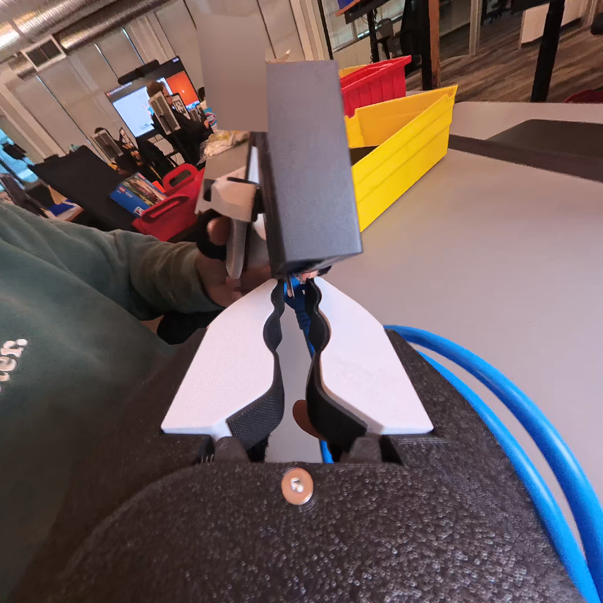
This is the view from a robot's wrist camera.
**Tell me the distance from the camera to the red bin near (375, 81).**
704mm

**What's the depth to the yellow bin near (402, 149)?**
397mm

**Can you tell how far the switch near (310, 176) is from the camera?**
85mm

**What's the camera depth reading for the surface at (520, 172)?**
384mm

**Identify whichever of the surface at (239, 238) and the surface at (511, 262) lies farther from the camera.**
The surface at (511, 262)

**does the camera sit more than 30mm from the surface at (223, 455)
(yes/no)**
Yes

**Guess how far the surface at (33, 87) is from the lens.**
4620mm

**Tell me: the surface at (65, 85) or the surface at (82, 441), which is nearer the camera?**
The surface at (82, 441)

